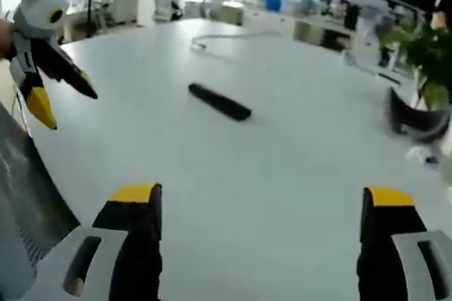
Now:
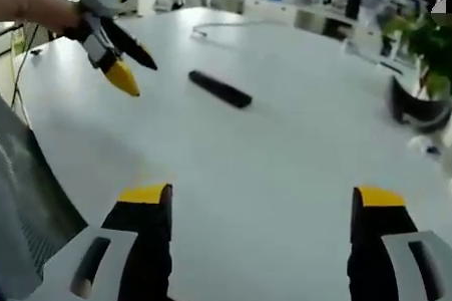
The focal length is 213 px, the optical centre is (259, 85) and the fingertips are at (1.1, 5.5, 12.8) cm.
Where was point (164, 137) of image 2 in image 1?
[163, 149]
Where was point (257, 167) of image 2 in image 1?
[255, 178]
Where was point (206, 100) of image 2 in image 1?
[206, 113]
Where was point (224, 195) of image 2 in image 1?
[222, 204]
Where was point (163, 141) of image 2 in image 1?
[162, 153]
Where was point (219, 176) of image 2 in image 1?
[218, 186]
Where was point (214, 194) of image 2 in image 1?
[212, 203]
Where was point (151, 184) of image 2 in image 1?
[141, 184]
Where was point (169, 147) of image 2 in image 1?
[168, 159]
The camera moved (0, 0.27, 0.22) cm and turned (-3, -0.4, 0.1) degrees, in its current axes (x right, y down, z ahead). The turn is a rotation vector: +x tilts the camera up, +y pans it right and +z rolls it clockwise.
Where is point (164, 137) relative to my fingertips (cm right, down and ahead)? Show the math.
In image 1: (163, 149)
Lens distortion: too large to triangulate
Depth ~ 27.2 cm
Right of the camera ~ -13.2 cm
Down from the camera ~ 7.4 cm
Offset = (right, down, depth) - fingertips = (-13.2, 7.4, 27.2) - (1.1, 5.5, 12.8) = (-14.3, 1.9, 14.4) cm
Between the fingers? no
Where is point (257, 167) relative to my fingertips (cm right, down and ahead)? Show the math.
In image 1: (255, 178)
Lens distortion: small
Corrected for the turn = (255, 178) rotated by (3, 0.4, -0.1) degrees = (257, 165)
Disparity in y = 165 - 167 = -2 px, too small to triangulate
Depth ~ 25.8 cm
Right of the camera ~ -0.3 cm
Down from the camera ~ 10.5 cm
Offset = (right, down, depth) - fingertips = (-0.3, 10.5, 25.8) - (1.1, 5.5, 12.8) = (-1.4, 5.0, 13.0) cm
Between the fingers? no
